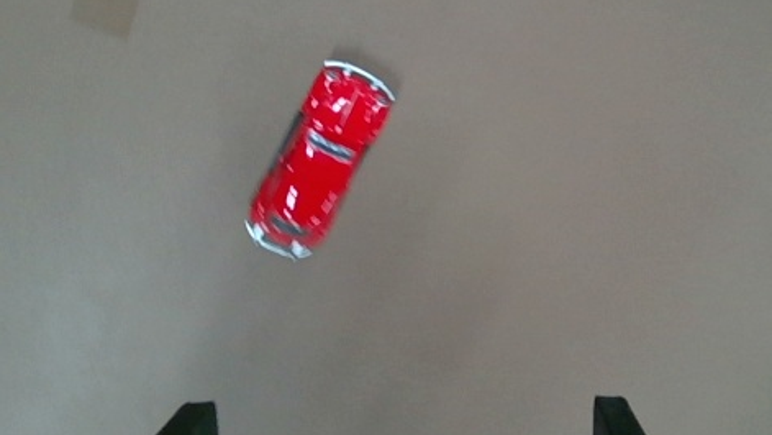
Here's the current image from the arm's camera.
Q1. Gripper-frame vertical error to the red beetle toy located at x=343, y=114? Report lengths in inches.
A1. up 3.0in

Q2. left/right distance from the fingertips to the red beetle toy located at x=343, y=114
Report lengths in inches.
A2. left 1.9in

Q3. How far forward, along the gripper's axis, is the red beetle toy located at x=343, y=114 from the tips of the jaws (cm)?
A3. 18.9cm

